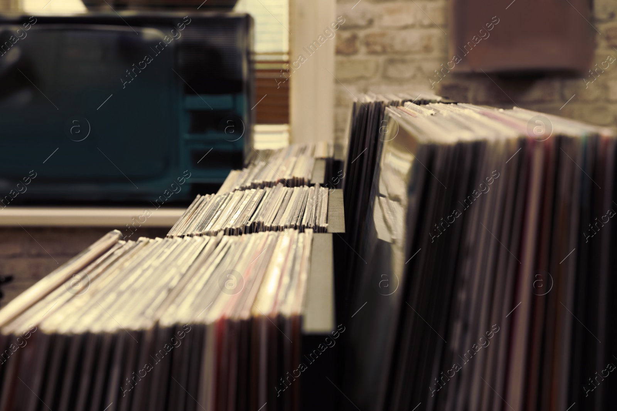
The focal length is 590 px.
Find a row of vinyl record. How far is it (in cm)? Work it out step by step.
Pixel: (256, 211)
Opposite edges: (169, 230), (326, 204)
Span in pixels = sqrt((326 - 169)**2 + (230 - 204)**2) = 159 px
Actual span ~ 27.0 cm
Distance from the camera = focal length * actual span / span in pixels = 590 * 27.0 / 159 = 100.2 cm
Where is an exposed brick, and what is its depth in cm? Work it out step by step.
Pixel: (398, 42)
Opposite edges: (364, 42), (432, 41)
Span in pixels = sqrt((432 - 364)**2 + (42 - 41)**2) = 68 px
Actual span ~ 22.9 cm
Distance from the camera = focal length * actual span / span in pixels = 590 * 22.9 / 68 = 198.7 cm
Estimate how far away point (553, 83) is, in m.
1.953
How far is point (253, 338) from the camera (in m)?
0.651
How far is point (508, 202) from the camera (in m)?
0.661
